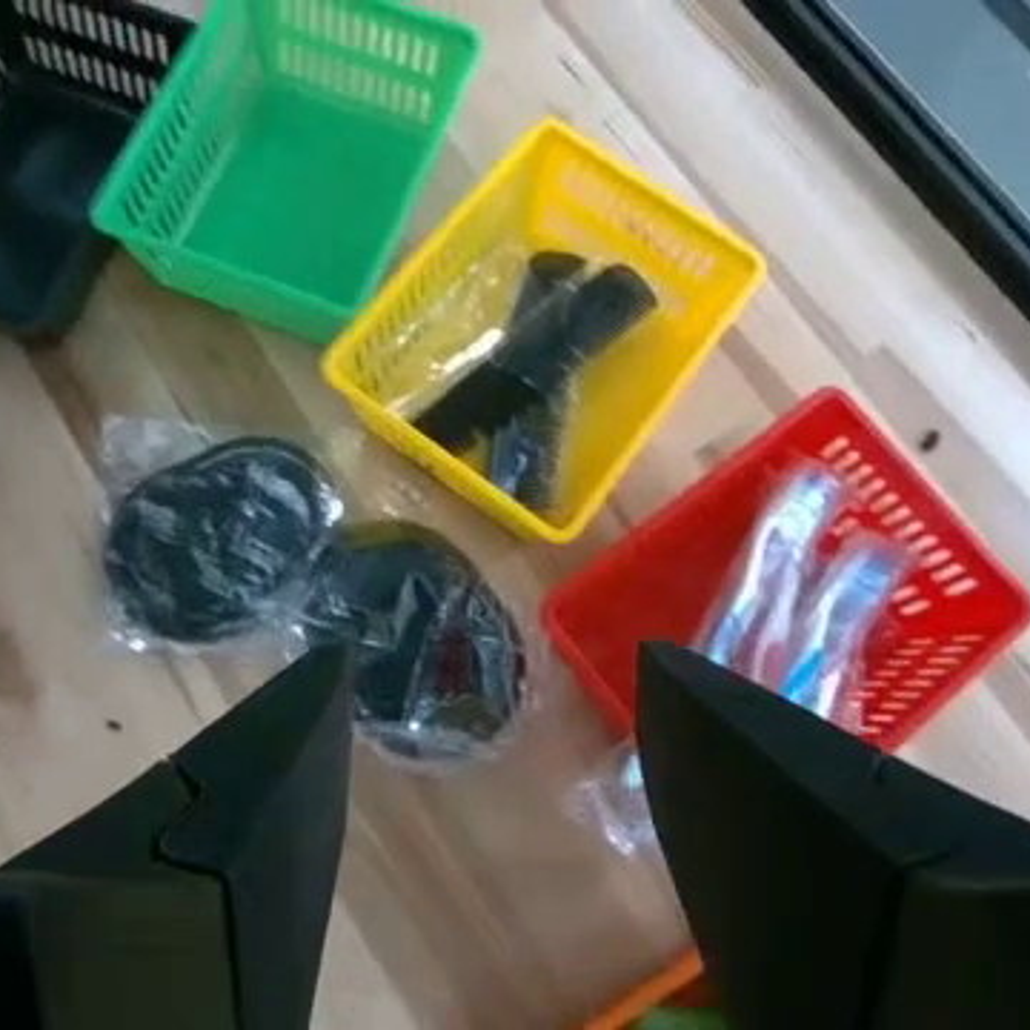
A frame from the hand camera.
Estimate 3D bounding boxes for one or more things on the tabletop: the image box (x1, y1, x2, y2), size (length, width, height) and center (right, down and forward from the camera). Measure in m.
yellow plastic basket: [323, 120, 764, 544], [0.155, 0.116, 0.050], [0.009, -0.070, 0.389] m

